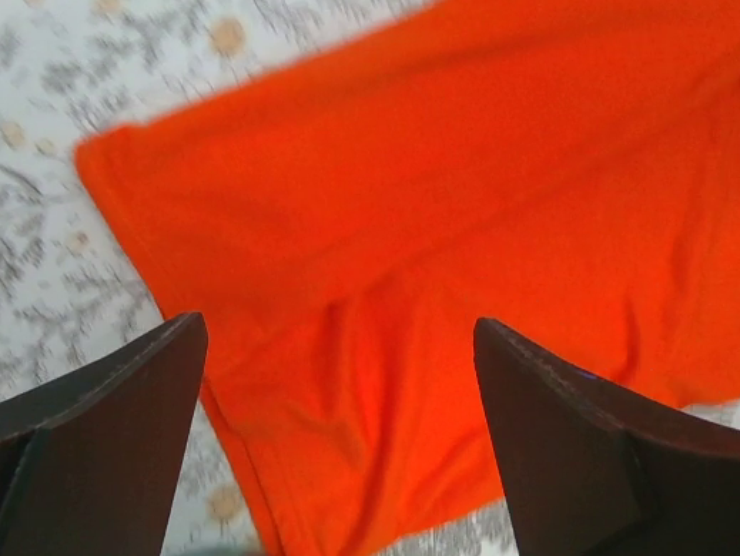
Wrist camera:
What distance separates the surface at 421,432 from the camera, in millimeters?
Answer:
328 mm
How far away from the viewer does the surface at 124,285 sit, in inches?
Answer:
12.0 in
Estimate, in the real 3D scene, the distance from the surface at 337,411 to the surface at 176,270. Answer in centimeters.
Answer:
12.0 cm
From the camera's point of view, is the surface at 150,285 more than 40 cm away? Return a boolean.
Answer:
false
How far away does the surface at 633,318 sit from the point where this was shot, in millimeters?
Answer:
346 mm
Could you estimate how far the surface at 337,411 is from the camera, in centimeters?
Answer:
32.1 cm
